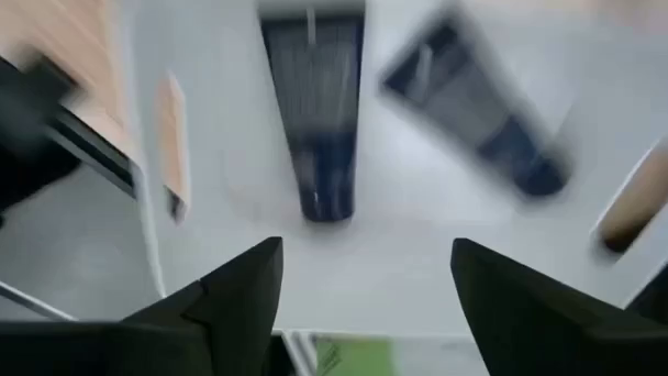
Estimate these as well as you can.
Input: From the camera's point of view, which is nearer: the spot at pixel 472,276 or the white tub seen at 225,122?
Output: the spot at pixel 472,276
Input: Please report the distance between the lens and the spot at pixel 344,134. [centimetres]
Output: around 17.6 cm
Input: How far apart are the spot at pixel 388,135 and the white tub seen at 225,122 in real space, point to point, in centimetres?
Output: around 8.5 cm
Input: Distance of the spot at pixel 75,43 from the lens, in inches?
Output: around 6.4 in
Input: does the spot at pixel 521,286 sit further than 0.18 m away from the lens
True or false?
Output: false
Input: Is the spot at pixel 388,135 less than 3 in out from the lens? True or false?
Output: false
